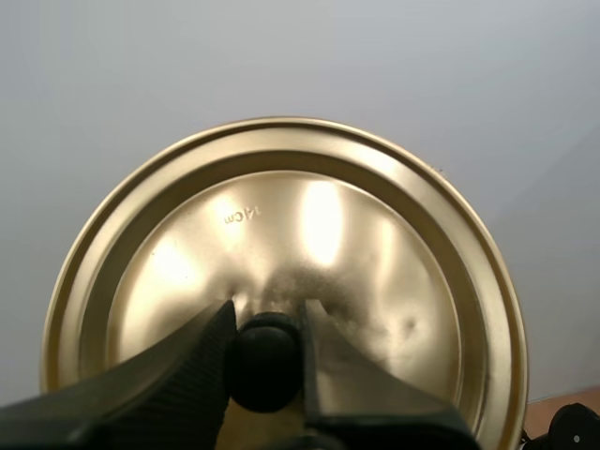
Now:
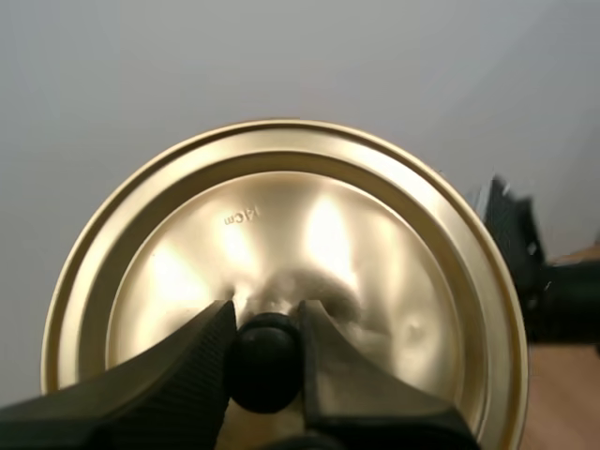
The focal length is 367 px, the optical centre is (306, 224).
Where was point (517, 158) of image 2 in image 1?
[552, 266]
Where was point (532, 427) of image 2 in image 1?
out of view
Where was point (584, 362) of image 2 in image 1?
out of view
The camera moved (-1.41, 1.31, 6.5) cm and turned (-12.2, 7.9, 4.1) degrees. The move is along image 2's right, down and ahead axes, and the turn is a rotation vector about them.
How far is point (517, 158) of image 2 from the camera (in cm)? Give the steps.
Same point in image 1: (552, 266)
Lens distortion: small
With the camera's turn undone = (552, 266) rotated by (12.2, -7.9, -4.1) degrees = (485, 173)
Disparity in x = 485 - 517 = -32 px
Pixels from centre = 485 - 306 = 179 px
Depth = (focal length * move right - pixels from centre * move ahead) / disparity = (367 * (-1.41) - 179 * 6.5) / (-32) = (-517.47 - 1163.5) / (-32) = -1680.97 / (-32) = 52.5 cm
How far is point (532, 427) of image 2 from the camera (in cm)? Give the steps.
Same point in image 1: out of view, so can't triangulate
Depth by eye ~ 45.7 cm
